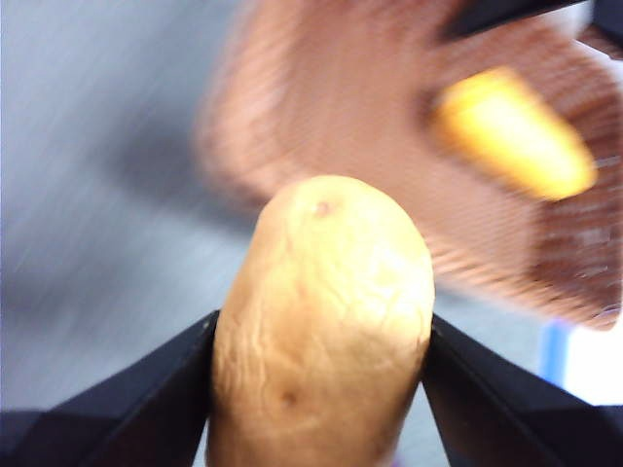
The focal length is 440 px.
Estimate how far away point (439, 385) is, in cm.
11.0
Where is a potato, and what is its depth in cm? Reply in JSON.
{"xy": [321, 326], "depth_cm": 9.2}
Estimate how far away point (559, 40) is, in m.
0.330
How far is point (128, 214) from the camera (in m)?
0.312
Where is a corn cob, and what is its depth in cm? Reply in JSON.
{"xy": [511, 131], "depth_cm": 31.5}
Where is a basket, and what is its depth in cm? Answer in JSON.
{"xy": [409, 165], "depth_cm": 31.6}
